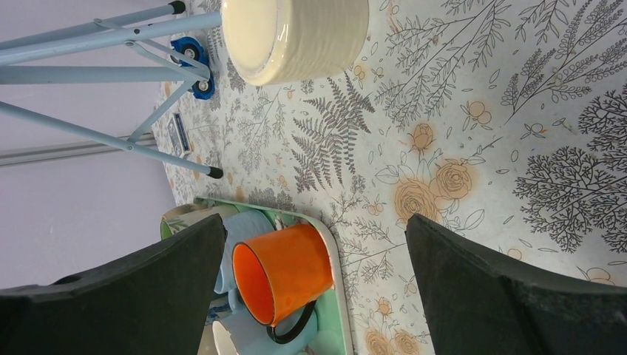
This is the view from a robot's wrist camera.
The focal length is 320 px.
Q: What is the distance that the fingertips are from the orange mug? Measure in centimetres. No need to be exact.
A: 17 cm.
